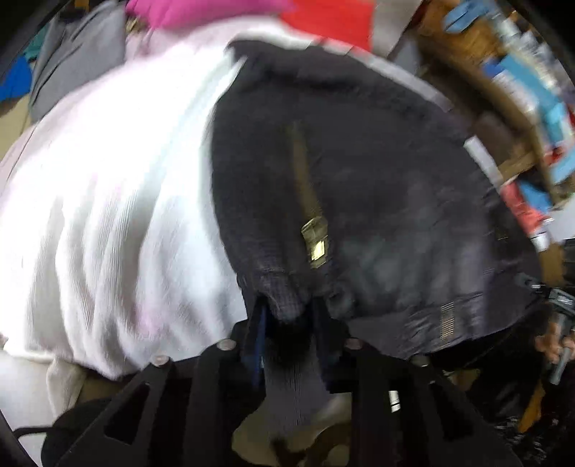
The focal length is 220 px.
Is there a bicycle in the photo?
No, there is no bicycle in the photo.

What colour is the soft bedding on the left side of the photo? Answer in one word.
White

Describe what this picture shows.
A black gripper is at the edge of a dark garment with metal zippers, which lies on white bedding with cluttered, colourful items in the background.

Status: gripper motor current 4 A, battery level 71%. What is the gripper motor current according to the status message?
The gripper motor current is 4 A.

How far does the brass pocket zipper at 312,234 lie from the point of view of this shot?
about 14.9 centimeters

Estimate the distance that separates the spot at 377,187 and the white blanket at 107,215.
about 22.0 centimeters

